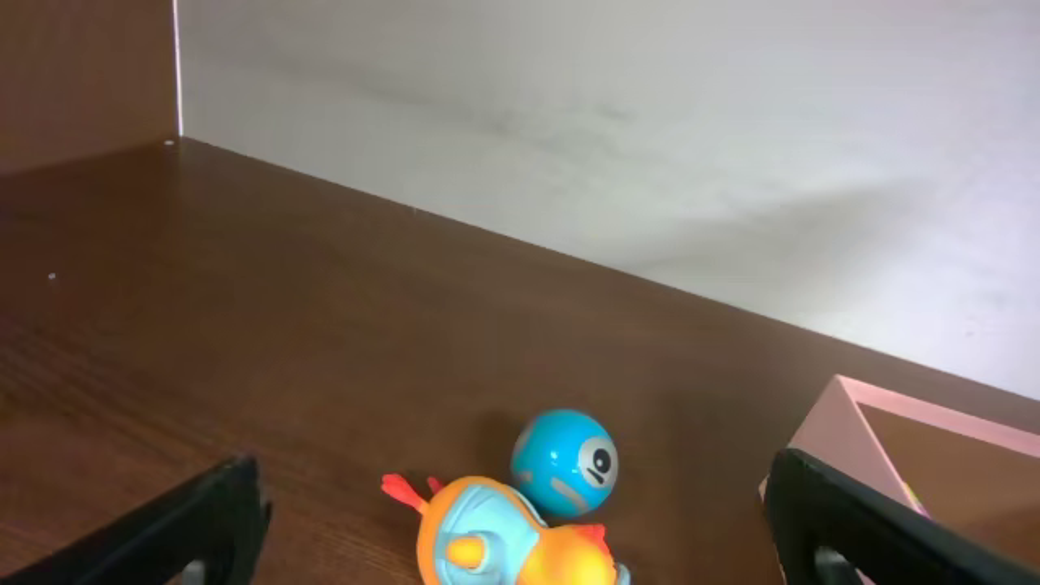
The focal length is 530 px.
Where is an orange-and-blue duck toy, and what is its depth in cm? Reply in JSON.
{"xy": [489, 545], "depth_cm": 22.0}
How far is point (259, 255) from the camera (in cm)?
46.8
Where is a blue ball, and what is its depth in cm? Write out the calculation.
Location: (564, 454)
Edge pixels: (524, 430), (606, 496)
Apparent size = sqrt((606 - 524)**2 + (496 - 430)**2) = 105 px
Real size ~ 5.4 cm
Distance from the camera = focal length * real size / apparent size = 530 * 5.4 / 105 = 27.3 cm
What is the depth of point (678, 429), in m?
0.39
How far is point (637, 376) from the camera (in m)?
0.44
